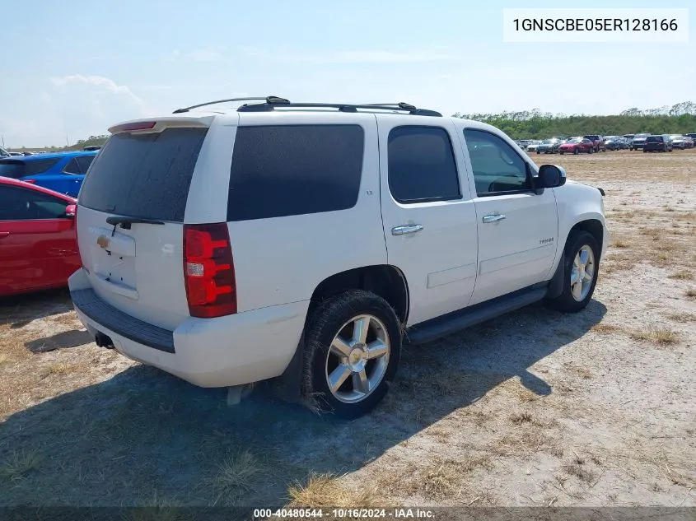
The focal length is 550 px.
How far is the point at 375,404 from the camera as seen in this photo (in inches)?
145

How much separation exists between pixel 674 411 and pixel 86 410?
12.9 ft

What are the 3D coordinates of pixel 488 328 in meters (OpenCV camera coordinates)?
(1.32, 0.65, 5.23)

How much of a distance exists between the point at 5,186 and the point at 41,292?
1.42m

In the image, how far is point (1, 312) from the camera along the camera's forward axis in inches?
232

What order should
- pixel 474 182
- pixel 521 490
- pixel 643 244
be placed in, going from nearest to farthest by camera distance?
pixel 521 490 < pixel 474 182 < pixel 643 244

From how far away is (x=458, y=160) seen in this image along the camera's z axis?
13.7 feet

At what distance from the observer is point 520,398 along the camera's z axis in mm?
3865

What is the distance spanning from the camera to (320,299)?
347cm

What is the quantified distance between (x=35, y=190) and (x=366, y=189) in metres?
4.32

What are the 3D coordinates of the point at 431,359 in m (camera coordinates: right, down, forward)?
(0.69, 0.82, 4.57)

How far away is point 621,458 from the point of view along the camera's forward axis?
314cm

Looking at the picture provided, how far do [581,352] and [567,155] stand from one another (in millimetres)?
47598

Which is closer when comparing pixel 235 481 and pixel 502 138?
pixel 235 481

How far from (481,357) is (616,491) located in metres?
1.80

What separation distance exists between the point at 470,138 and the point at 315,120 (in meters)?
1.54

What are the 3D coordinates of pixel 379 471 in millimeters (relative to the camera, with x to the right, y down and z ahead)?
(173, 1164, 3059)

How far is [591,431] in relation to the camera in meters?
3.42

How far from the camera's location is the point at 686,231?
9.90 m

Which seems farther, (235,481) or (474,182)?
(474,182)

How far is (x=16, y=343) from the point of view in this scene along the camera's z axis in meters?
4.98

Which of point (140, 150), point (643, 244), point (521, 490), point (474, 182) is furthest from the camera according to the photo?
point (643, 244)
